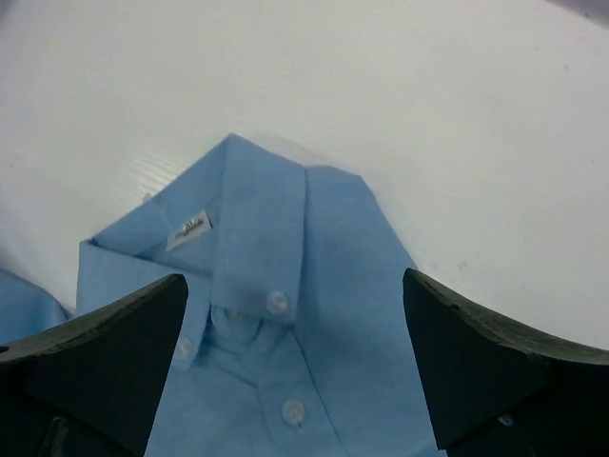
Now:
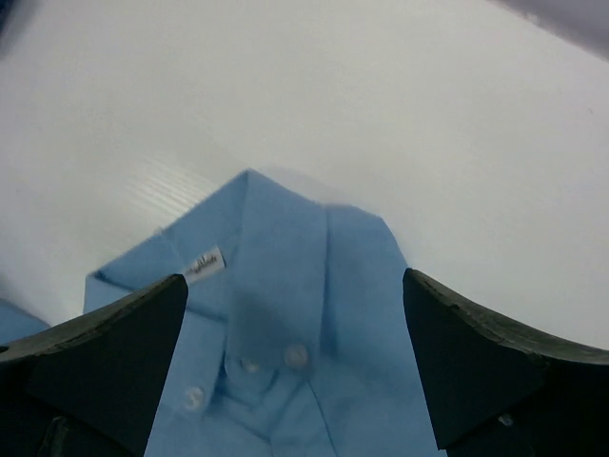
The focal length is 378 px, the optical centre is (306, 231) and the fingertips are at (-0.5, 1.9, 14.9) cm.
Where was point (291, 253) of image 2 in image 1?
[271, 209]
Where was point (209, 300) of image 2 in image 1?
[196, 259]
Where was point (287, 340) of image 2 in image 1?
[269, 290]
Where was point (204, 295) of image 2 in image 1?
[190, 255]
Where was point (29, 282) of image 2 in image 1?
[25, 250]
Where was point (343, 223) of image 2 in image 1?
[322, 181]
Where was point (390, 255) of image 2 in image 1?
[368, 210]
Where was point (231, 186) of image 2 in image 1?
[215, 153]
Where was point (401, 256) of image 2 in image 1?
[379, 211]
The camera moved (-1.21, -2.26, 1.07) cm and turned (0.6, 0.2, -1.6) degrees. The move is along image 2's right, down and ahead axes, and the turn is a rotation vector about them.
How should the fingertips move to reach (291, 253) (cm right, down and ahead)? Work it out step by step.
In image 1: (271, 209)
Lens distortion: small
With the camera's turn undone = (271, 209) rotated by (-0.6, -0.2, 1.6) degrees = (270, 212)
Disparity in y = 212 − 253 = -41 px
Pixels from centre = 212 − 231 = -19 px
Depth = (focal length × move down − pixels from centre × move ahead) ÷ disparity = (378 × (-2.26) − (-19) × 1.07) ÷ (-41) = (-854.28 − (-20.33)) ÷ (-41) = -833.95 ÷ (-41) = 20.3 cm
Right of the camera = (x − centre x) × depth ÷ focal length = (291 − 306) × 20.3 ÷ 378 = -0.8 cm
Down from the camera = (y − centre y) × depth ÷ focal length = (253 − 231) × 20.3 ÷ 378 = 1.2 cm
From the fingertips = (right, down, depth) − fingertips = (-0.8, 1.2, 20.3) − (-0.5, 1.9, 14.9) = (-0.3, -0.7, 5.4) cm
Between the fingers? no
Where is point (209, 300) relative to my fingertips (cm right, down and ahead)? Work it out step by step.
In image 1: (196, 259)
Lens distortion: small
With the camera's turn undone = (196, 259) rotated by (-0.6, -0.2, 1.6) degrees = (194, 260)
Disparity in y = 260 − 300 = -40 px
Pixels from centre = 260 − 231 = 29 px
Depth = (focal length × move down − pixels from centre × move ahead) ÷ disparity = (378 × (-2.26) − 29 × 1.07) ÷ (-40) = (-854.28 − 31.03) ÷ (-40) = -885.31 ÷ (-40) = 22.1 cm
Right of the camera = (x − centre x) × depth ÷ focal length = (209 − 306) × 22.1 ÷ 378 = -5.7 cm
Down from the camera = (y − centre y) × depth ÷ focal length = (300 − 231) × 22.1 ÷ 378 = 4.0 cm
From the fingertips = (right, down, depth) − fingertips = (-5.7, 4.0, 22.1) − (-0.5, 1.9, 14.9) = (-5.2, 2.1, 7.2) cm
Between the fingers? no
